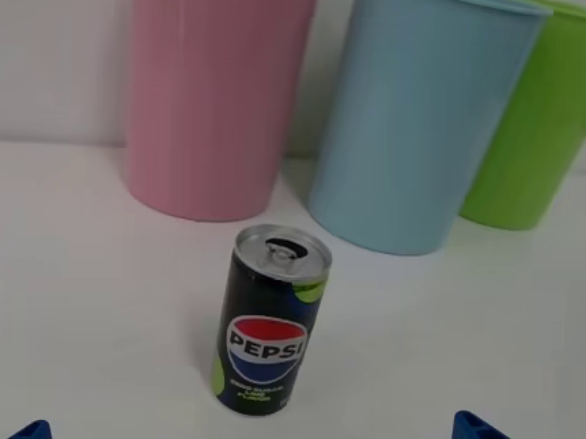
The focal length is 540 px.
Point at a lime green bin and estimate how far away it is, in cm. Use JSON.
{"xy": [533, 116], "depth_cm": 53.0}
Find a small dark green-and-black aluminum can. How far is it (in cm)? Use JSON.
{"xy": [272, 339], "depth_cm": 28.2}
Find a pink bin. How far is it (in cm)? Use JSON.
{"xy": [212, 72], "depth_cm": 42.5}
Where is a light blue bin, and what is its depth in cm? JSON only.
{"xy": [415, 110], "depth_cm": 43.6}
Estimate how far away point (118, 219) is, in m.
0.489
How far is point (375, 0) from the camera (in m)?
0.422
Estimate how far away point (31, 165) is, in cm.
54.6
